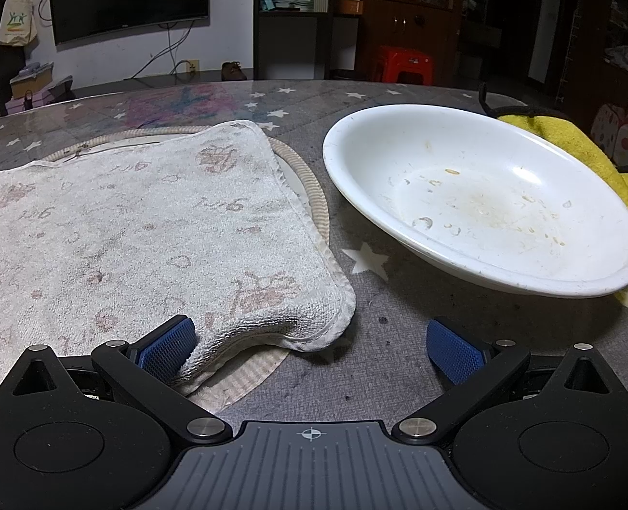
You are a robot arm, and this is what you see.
Of point (246,384) and point (416,63), the more distant from the viewpoint is point (416,63).
A straight line from point (549,215) to point (278,159) would be 8.7 inches long.
By my estimate, point (278,159) is 11.2 inches from the camera.
Straight-line distance, point (246,384) to point (416,63): 83.6 inches.
Relative to the camera, point (549,215) sits at a depth of 9.2 inches.
